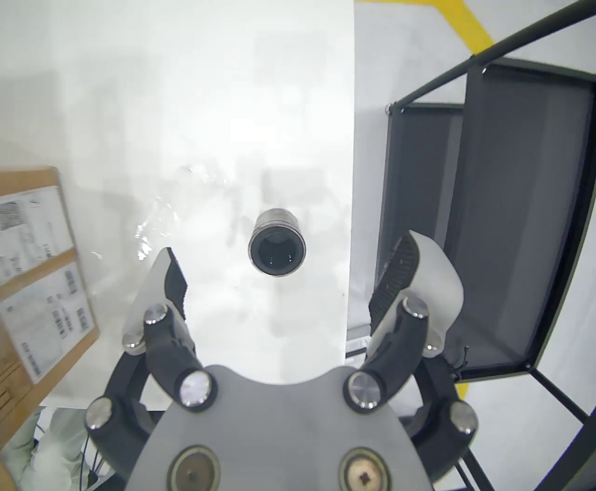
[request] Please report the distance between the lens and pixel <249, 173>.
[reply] The distance from the camera to pixel <249, 173> is 24.1 cm.
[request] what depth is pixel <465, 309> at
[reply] The camera is separated from pixel <465, 309> by 53.2 cm.
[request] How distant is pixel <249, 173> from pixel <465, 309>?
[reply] Straight-line distance, pixel <465, 309> to pixel <249, 173>: 62.6 cm.
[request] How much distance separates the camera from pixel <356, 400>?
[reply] The z-distance from the camera to pixel <356, 400> is 5.3 cm.
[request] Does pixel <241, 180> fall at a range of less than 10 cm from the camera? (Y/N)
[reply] N.
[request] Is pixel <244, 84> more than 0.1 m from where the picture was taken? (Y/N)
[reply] Y.
